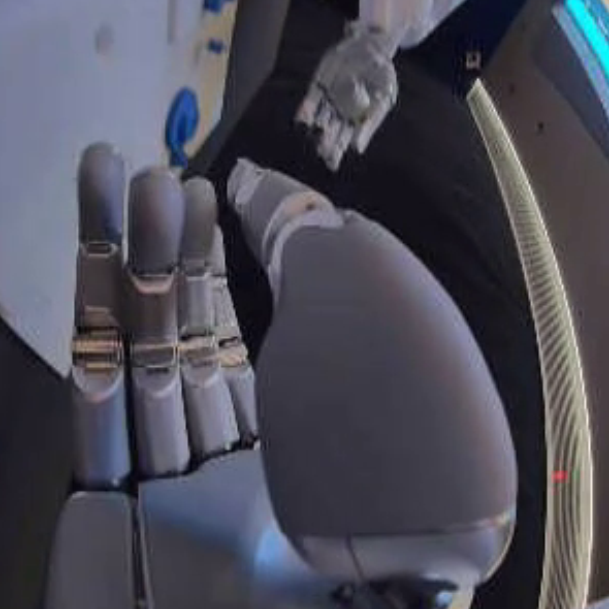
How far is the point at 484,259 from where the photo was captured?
4.122ft

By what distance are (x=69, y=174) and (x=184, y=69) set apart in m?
0.167

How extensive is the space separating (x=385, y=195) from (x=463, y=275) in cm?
47.3

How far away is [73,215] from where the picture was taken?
149 millimetres

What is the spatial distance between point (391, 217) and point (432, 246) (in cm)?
22.3

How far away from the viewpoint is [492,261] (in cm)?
127.6

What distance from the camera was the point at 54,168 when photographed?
11.6 centimetres

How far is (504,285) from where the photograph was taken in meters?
1.255

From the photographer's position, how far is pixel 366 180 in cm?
116.4

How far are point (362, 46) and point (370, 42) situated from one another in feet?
0.038

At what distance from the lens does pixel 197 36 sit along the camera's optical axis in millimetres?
218

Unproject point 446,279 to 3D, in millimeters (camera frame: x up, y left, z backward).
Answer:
(80, -624, -1128)

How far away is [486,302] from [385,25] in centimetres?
121.4

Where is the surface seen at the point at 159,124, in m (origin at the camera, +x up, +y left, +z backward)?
(0.145, 0.144, -0.231)

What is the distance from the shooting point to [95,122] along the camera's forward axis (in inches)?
5.39

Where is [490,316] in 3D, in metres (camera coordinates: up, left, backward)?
(-0.056, -0.875, -1.151)

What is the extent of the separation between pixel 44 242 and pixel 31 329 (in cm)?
6.2

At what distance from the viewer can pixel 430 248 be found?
1159 mm
